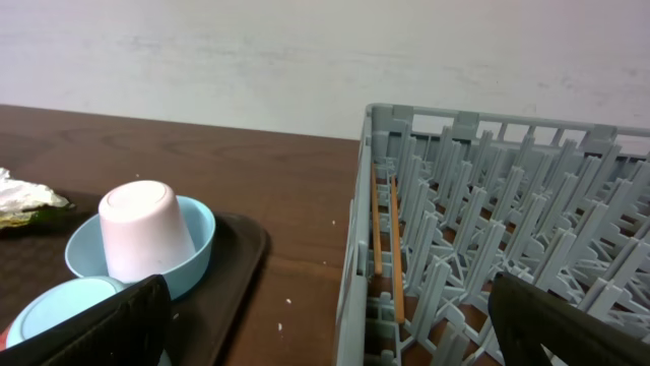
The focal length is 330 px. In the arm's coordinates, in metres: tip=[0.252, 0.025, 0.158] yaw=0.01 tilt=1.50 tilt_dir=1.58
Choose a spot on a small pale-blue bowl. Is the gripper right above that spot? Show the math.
Small pale-blue bowl: at (84, 249)
Where the gripper would land: below the image
Offset right in the image ≈ -0.200 m
Offset up in the image ≈ 0.148 m
Image right, in the arm's axes = (cos(yaw), sin(yaw)) = (cos(0.01), sin(0.01)) = (1.000, 0.010)
Image up, in the arm's axes = (-sin(yaw), cos(yaw)) = (-0.010, 1.000)
Move = offset right × image right + offset up × image up = -0.200 × (1.000, 0.010) + 0.148 × (-0.010, 1.000) = (-0.201, 0.146) m
New position = tip + move = (0.252, 0.025) + (-0.201, 0.146) = (0.051, 0.171) m
Distance to move = √((-0.201)² + 0.146²) = 0.248 m
Lined up (within 0.02 m)? 0.248 ≥ 0.02, so no
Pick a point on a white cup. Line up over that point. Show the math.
White cup: at (145, 234)
Where the gripper would land: below the image
Offset right in the image ≈ -0.134 m
Offset up in the image ≈ 0.133 m
Image right, in the arm's axes = (cos(yaw), sin(yaw)) = (cos(0.01), sin(0.01)) = (1.000, 0.010)
Image up, in the arm's axes = (-sin(yaw), cos(yaw)) = (-0.010, 1.000)
Move = offset right × image right + offset up × image up = -0.134 × (1.000, 0.010) + 0.133 × (-0.010, 1.000) = (-0.135, 0.132) m
New position = tip + move = (0.252, 0.025) + (-0.135, 0.132) = (0.117, 0.157) m
Distance to move = √((-0.135)² + 0.132²) = 0.189 m
Lined up already (within 0.02 m)? 0.189 ≥ 0.02, so no
